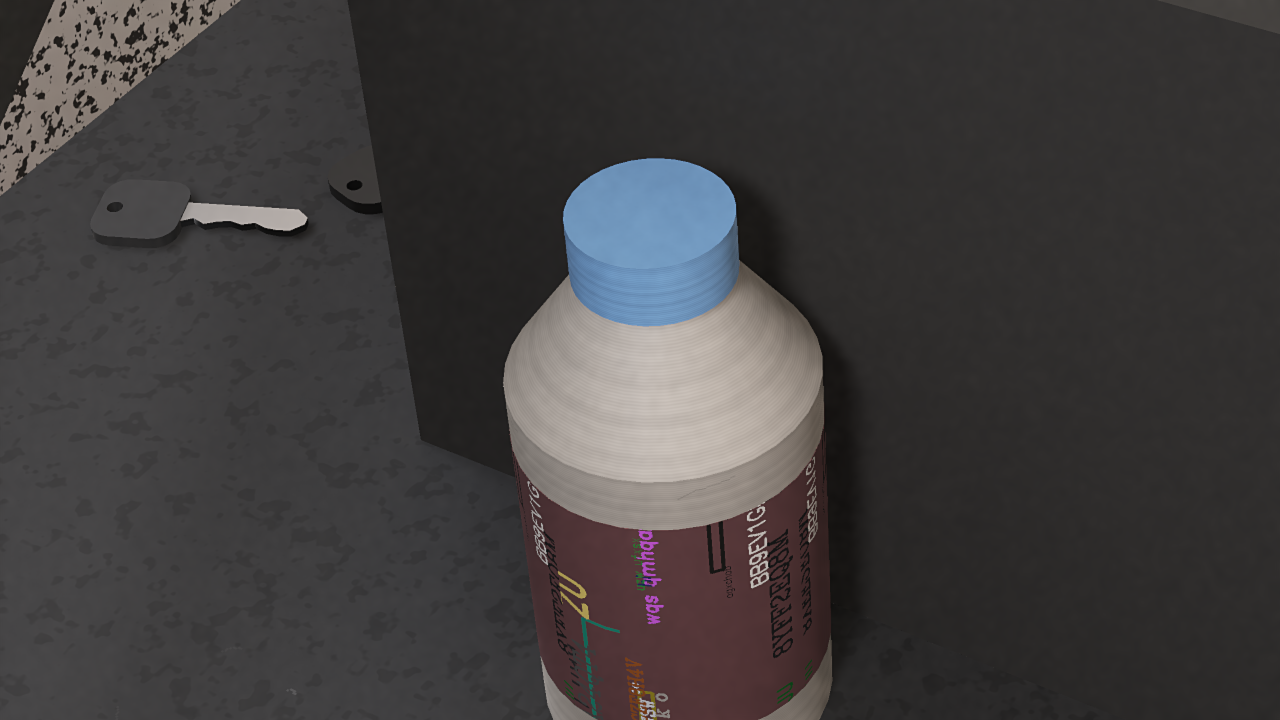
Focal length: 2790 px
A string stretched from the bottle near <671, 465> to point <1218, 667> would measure 4.6 inches.
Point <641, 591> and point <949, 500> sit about 2.7 inches from each other.
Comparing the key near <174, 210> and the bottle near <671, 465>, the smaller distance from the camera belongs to the bottle.
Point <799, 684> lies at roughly 21.1 inches from the camera.
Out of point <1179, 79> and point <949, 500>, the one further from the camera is point <949, 500>.
